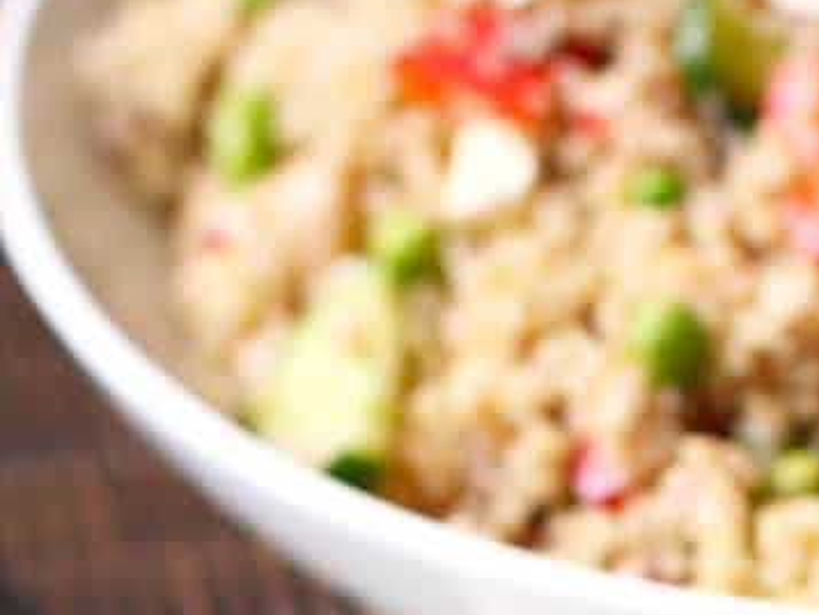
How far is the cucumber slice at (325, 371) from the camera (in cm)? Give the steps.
Endpoints: (359, 257), (359, 486)
Actual size ≈ 2.8 cm
Apparent size = 486 − 257 = 229 px
Focal length ≈ 7060 px
Depth = focal length × actual size / apparent size = 7060 × 2.8 / 229 = 86.3 cm
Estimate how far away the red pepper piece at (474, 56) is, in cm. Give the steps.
Endpoints: (392, 71), (553, 72)
Actual size ≈ 2.1 cm
Apparent size = √((553 − 392)² + (72 − 71)²) = 161 px
Depth = focal length × actual size / apparent size = 7060 × 2.1 / 161 = 92.1 cm
